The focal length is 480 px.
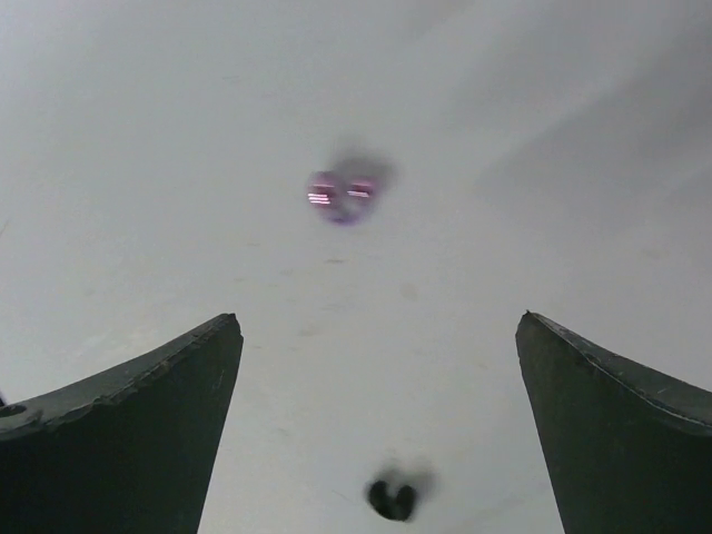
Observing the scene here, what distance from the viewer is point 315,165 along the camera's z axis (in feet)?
0.732

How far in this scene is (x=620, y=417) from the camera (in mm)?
84

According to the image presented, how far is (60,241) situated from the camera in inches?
10.19

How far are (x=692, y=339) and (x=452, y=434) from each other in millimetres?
118

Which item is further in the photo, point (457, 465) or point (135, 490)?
point (457, 465)

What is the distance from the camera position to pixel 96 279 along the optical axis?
259 mm

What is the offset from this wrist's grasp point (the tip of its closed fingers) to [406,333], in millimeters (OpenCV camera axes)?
(17, 14, 80)

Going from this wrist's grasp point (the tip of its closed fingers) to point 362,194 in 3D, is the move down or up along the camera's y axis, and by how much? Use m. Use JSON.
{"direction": "up", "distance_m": 0.051}

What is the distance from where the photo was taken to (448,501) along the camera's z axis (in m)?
0.242

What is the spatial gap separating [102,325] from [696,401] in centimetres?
26.9

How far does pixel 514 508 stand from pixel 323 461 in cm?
10.0

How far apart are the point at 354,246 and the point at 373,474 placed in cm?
12.0

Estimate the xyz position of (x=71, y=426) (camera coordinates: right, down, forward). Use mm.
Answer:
(-41, 23, 71)

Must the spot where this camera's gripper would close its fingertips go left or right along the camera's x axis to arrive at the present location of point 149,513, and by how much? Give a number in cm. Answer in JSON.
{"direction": "left", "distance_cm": 4.7}

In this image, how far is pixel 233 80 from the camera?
22.4 centimetres

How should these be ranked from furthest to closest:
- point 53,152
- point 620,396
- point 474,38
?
1. point 53,152
2. point 474,38
3. point 620,396

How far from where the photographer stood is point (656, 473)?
0.073 metres

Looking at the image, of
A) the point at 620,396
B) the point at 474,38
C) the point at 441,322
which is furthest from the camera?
the point at 441,322

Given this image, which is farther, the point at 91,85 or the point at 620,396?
the point at 91,85

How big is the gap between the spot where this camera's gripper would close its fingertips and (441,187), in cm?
8.9

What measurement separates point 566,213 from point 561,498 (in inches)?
5.07

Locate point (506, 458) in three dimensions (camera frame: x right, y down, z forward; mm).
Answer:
(74, 95, 231)

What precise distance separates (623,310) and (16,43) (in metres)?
0.316

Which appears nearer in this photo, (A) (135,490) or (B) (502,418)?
(A) (135,490)

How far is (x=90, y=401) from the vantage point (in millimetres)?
82

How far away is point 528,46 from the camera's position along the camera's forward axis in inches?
7.68

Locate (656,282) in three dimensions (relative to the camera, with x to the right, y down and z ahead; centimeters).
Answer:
(13.2, 0.7, 20.2)
